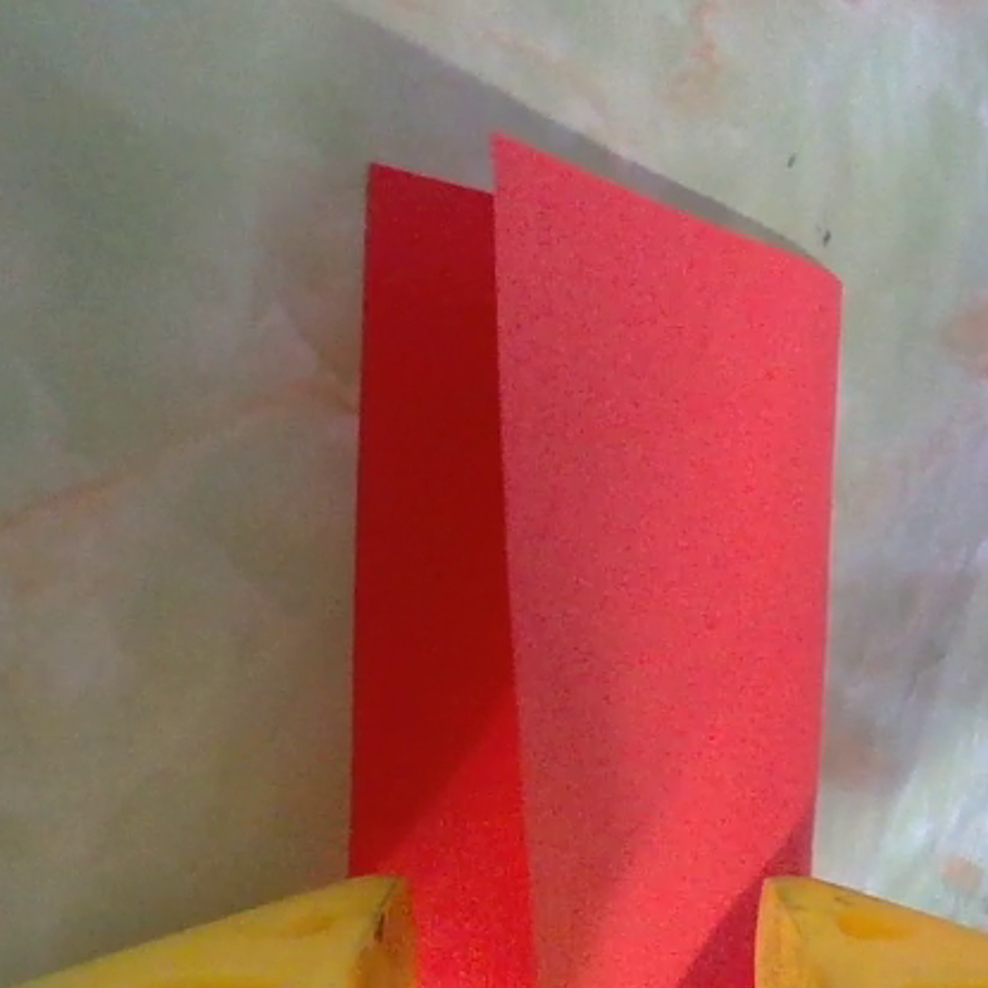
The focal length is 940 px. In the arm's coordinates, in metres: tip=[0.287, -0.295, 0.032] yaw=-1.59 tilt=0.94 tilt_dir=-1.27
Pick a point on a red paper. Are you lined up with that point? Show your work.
Red paper: at (591, 498)
Spot straight below the gripper: (469, 812)
Offset right in the picture ≈ 0.017 m
Offset up in the picture ≈ 0.034 m
Picture right, in the arm's axes = (cos(yaw), sin(yaw)) = (cos(-1.59), sin(-1.59)) = (-0.019, -1.000)
Picture up, in the arm's axes = (-sin(yaw), cos(yaw)) = (1.000, -0.019)
Move = offset right · picture right + offset up · picture up = 0.017 · (-0.019, -1.000) + 0.034 · (1.000, -0.019) = (0.034, -0.018) m
Goal = tip + move = (0.287, -0.295) + (0.034, -0.018) = (0.321, -0.313) m
Distance to move = √(0.034² + (-0.018)²) = 0.038 m
Lined up (within 0.02 m)? 0.038 ≥ 0.02, so no
